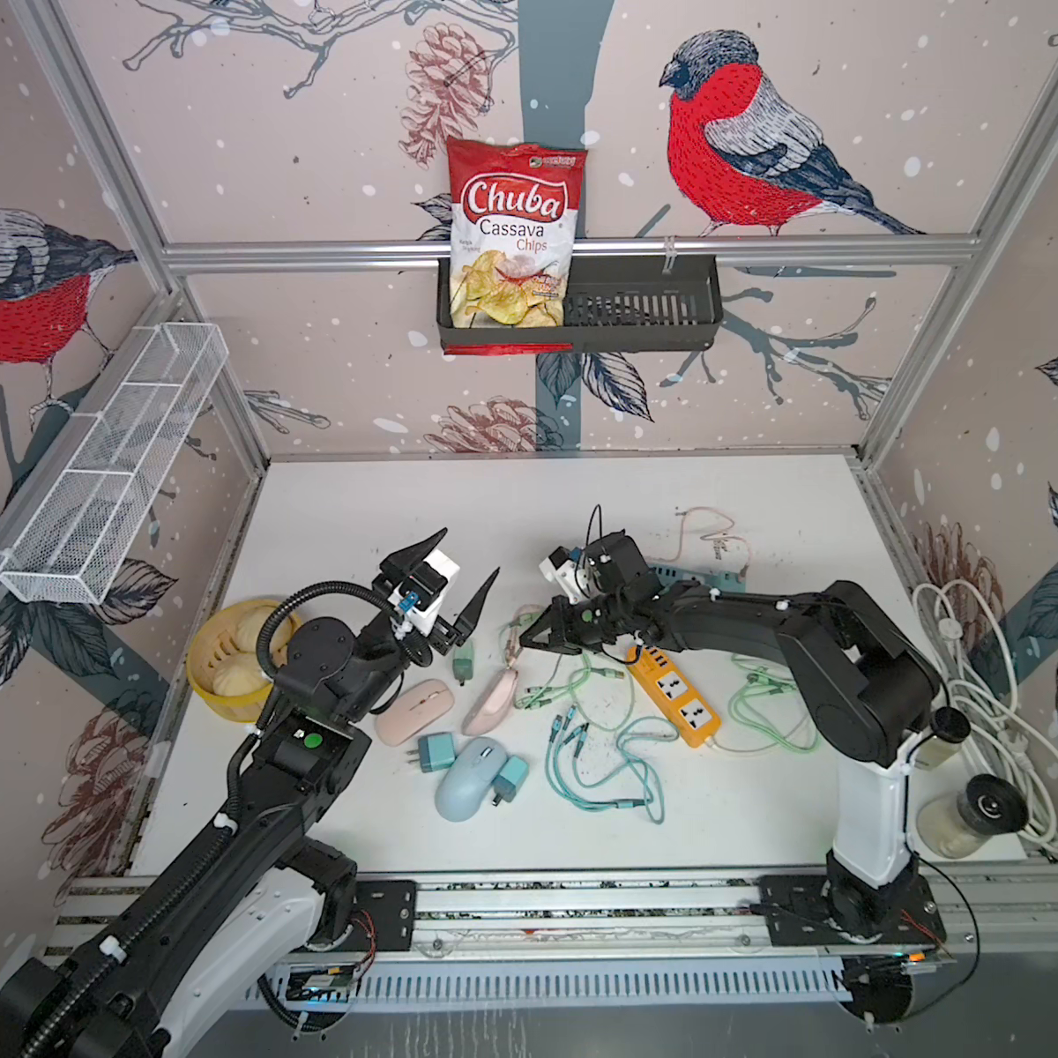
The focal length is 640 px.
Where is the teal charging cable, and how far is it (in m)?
(632, 784), 0.849 m
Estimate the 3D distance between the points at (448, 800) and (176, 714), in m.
0.46
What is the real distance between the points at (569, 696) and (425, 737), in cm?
21.0
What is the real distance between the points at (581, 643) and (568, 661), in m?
0.12
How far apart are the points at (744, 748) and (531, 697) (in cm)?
29.9
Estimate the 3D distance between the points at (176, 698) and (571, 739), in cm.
60.8
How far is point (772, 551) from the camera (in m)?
1.09
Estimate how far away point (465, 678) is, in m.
0.93
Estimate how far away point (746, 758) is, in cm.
87.4
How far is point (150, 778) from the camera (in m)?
0.90
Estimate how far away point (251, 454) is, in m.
1.24
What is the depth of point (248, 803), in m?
0.52
